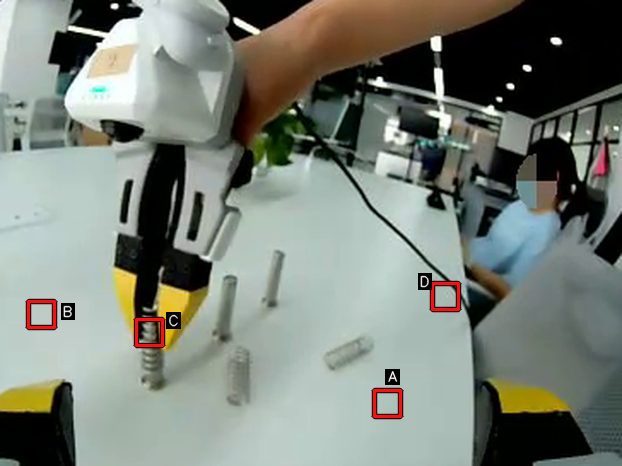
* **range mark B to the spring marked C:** 137 mm
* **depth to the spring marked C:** 197 mm
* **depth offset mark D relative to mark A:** 238 mm
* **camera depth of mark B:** 239 mm
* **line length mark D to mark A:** 276 mm
